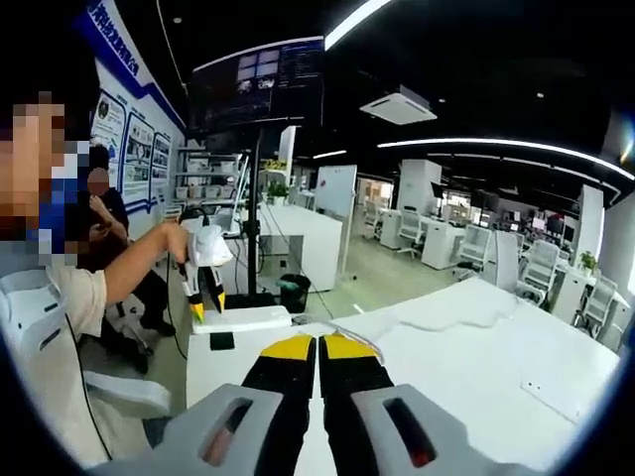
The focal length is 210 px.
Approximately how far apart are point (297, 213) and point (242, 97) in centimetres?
181.3

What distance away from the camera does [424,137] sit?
143.59 inches

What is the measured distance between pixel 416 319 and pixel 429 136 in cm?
443.6

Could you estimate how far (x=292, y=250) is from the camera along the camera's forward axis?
2127mm

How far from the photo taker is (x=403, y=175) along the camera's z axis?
200.17 inches

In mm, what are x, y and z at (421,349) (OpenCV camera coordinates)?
(231, 241, 377)

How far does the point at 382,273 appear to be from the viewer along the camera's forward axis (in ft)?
9.312

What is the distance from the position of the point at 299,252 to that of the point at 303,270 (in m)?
0.178

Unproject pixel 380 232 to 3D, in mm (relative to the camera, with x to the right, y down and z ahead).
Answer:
(1438, -191, 4583)

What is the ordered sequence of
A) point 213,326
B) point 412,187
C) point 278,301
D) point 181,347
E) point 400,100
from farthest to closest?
point 412,187 → point 400,100 → point 278,301 → point 181,347 → point 213,326

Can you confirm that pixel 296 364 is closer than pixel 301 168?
Yes

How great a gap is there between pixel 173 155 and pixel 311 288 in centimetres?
384.6

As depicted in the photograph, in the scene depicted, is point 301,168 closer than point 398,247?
No

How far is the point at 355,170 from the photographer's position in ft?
7.070

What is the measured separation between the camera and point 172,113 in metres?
2.591

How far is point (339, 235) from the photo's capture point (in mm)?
2057

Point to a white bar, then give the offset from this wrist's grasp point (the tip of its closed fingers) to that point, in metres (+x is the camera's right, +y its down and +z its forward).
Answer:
(241,317), offset (-0.180, 0.117, 0.297)

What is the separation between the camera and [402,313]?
20.59 inches
